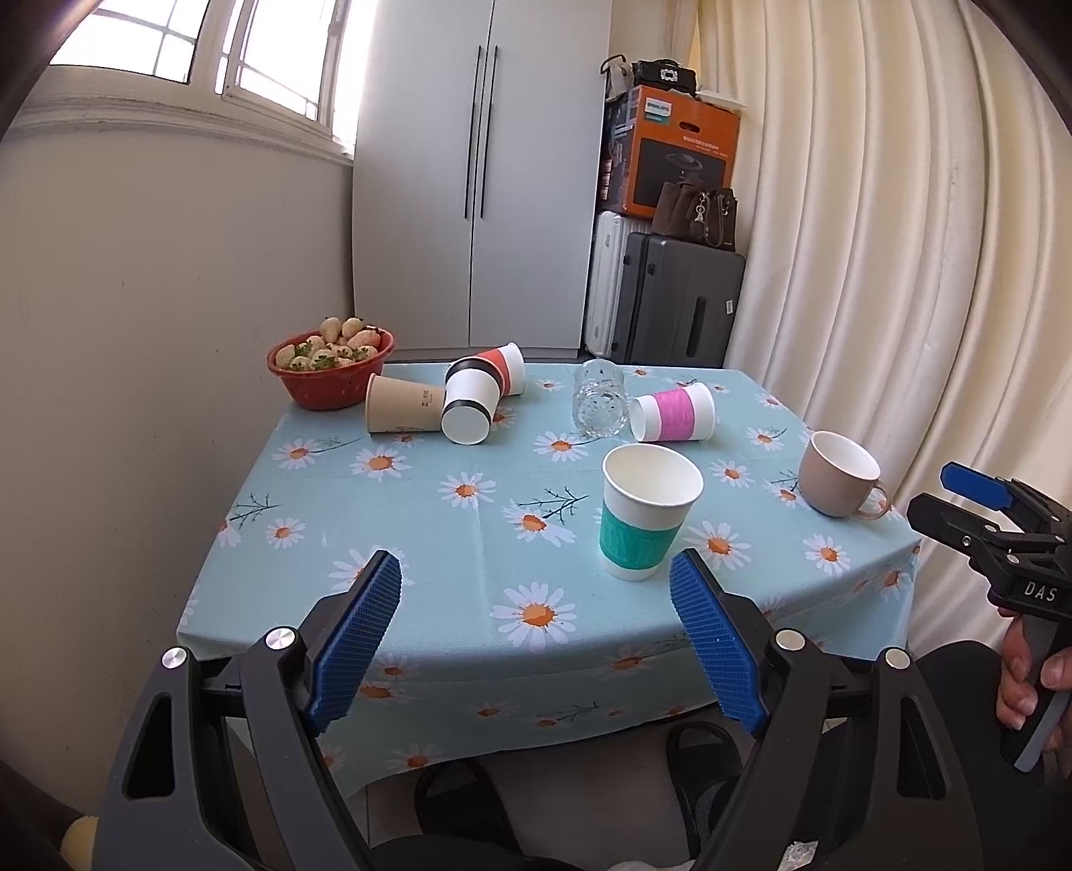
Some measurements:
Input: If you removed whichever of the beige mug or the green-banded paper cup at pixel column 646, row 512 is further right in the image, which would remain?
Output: The green-banded paper cup
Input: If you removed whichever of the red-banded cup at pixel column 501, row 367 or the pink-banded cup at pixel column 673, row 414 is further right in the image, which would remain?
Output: The red-banded cup
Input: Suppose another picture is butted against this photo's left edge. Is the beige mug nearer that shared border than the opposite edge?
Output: No
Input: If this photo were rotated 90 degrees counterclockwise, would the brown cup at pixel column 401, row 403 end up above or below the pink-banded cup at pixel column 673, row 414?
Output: Below
